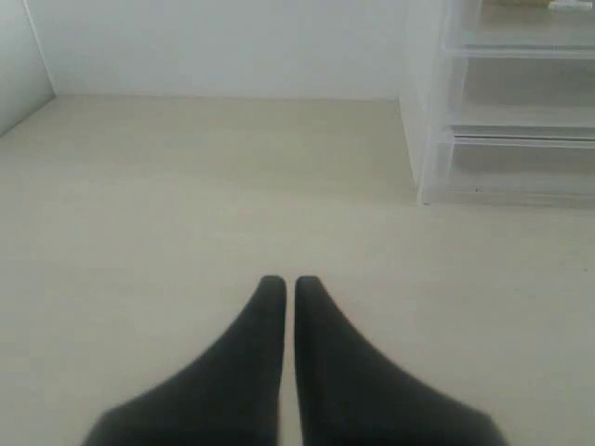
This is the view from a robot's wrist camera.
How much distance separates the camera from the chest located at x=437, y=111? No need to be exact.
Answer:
0.41 m
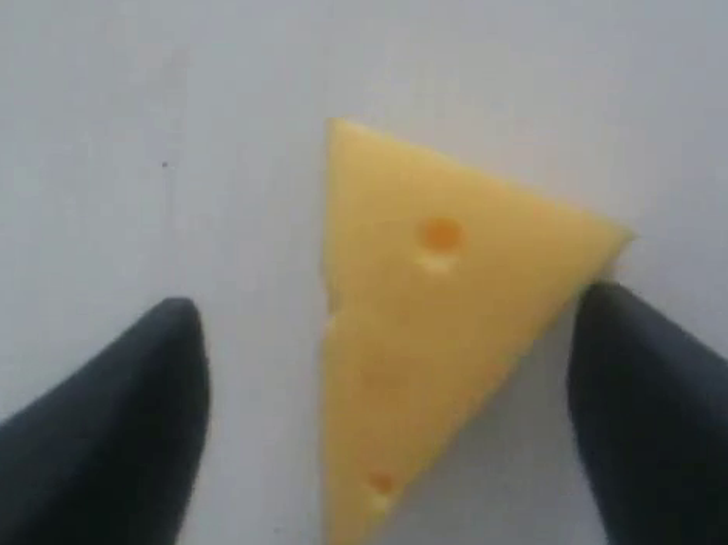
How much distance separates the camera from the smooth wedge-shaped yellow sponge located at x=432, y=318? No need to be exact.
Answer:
0.12 m
